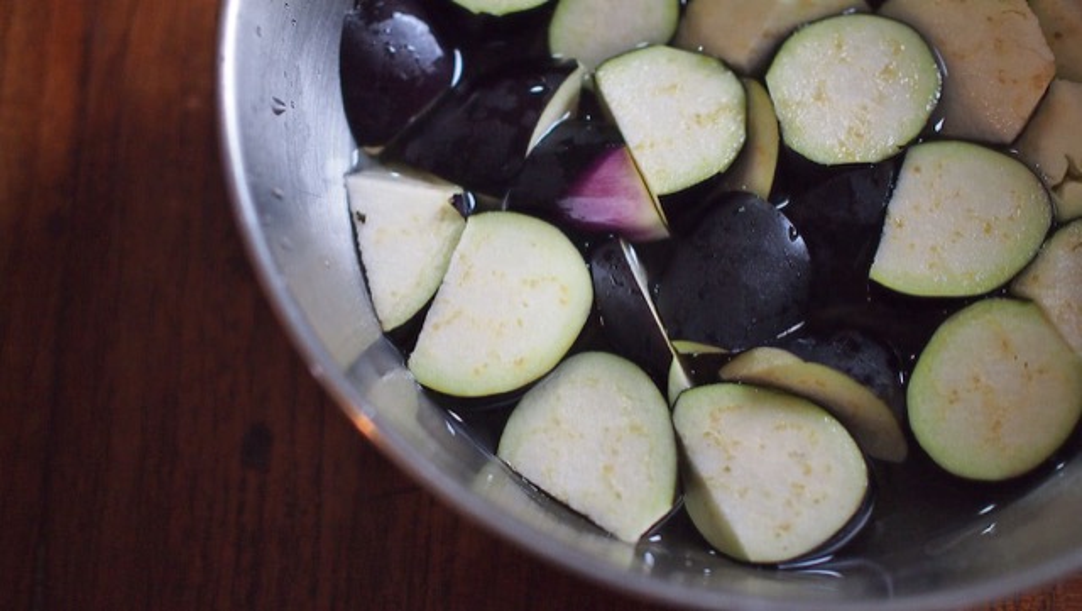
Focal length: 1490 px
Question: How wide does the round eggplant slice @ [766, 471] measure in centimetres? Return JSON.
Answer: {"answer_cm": 5.8}

